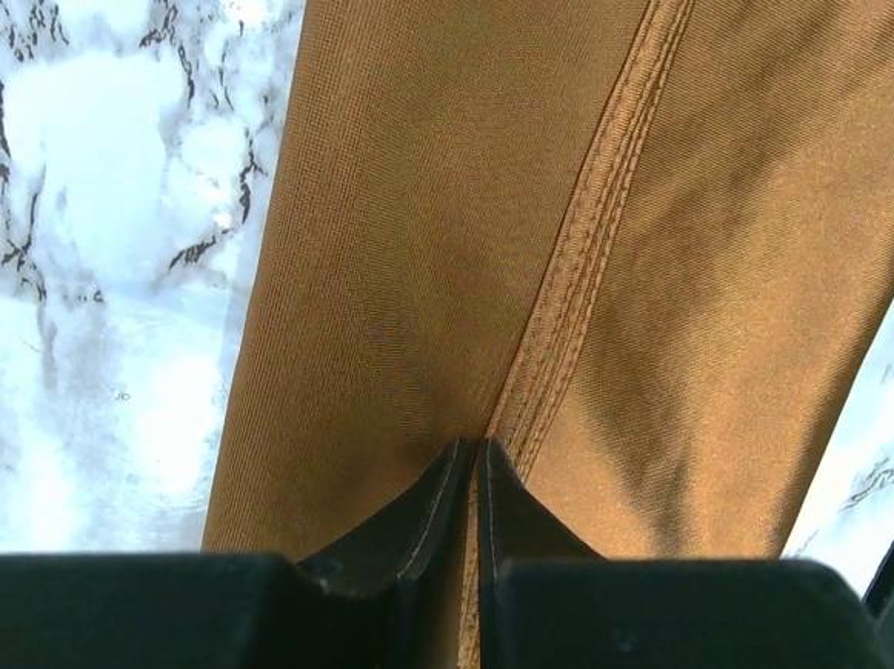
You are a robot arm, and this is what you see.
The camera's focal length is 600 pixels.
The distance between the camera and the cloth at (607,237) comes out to 0.143 m.
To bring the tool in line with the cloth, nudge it right.
